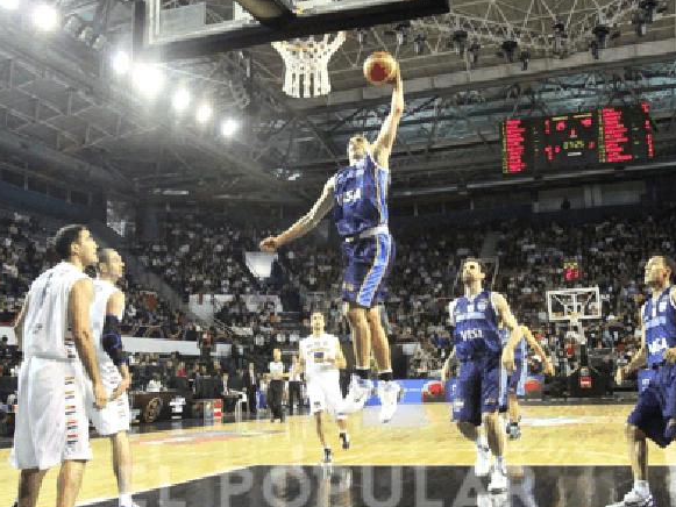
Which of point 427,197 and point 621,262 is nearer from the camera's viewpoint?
point 621,262

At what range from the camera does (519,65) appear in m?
20.6

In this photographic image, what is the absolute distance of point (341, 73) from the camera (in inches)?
840

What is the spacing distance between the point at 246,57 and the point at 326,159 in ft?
18.6

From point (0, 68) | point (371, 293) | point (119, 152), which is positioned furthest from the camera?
point (119, 152)

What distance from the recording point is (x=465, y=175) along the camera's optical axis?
29.5m

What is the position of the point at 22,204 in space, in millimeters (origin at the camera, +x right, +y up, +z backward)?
(-9442, 1481, -24923)

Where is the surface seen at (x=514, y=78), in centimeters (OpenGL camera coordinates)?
(435, 430, -2045)

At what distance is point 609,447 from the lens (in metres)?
9.86

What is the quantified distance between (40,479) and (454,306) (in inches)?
160

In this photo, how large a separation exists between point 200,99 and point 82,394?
1534cm

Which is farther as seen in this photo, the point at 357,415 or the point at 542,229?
the point at 542,229

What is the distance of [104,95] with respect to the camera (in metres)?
17.4

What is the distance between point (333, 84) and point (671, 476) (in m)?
16.6

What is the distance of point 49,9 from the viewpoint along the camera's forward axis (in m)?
14.4

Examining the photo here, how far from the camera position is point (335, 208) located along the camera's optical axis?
16.2 feet

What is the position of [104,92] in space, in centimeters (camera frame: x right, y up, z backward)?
(-483, 333, -1718)

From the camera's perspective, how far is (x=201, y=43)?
215 inches

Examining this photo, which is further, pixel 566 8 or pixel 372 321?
pixel 566 8

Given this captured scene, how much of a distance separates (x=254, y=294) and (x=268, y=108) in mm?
8461

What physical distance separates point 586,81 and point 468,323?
17649 millimetres

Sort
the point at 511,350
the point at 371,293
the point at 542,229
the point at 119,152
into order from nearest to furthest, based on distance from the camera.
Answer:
the point at 371,293 < the point at 511,350 < the point at 119,152 < the point at 542,229

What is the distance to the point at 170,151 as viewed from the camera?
25.2m
